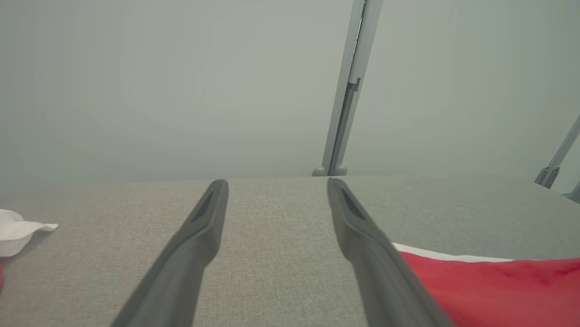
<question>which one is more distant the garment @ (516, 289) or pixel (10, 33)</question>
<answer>Pixel (10, 33).</answer>
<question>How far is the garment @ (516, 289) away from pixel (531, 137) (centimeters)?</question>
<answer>100.2 centimeters.</answer>
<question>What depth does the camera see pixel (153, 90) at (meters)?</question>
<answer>0.550 meters.</answer>
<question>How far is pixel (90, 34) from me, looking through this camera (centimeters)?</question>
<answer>47.0 centimeters.</answer>
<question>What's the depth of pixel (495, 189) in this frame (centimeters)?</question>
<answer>48.6 centimeters.</answer>
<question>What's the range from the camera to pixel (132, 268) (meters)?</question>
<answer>0.229 meters.</answer>
